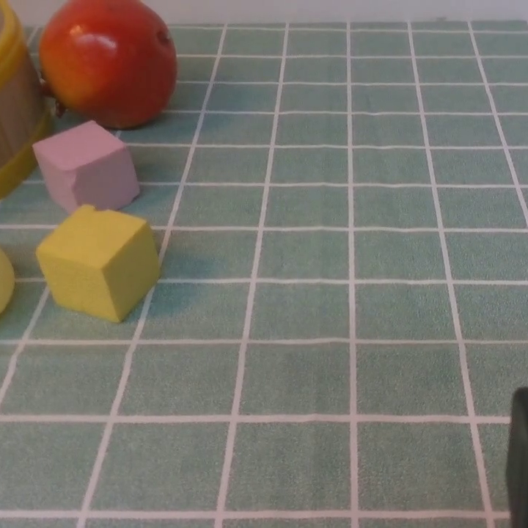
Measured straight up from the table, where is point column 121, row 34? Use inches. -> 2.6 inches
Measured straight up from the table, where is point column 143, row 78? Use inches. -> 1.6 inches
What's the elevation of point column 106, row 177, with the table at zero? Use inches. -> 0.9 inches
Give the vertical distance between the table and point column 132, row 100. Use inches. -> 1.1 inches
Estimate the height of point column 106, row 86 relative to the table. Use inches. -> 1.7 inches
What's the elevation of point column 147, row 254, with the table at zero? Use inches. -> 0.8 inches
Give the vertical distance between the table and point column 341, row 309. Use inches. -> 0.0 inches
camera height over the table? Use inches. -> 9.0 inches
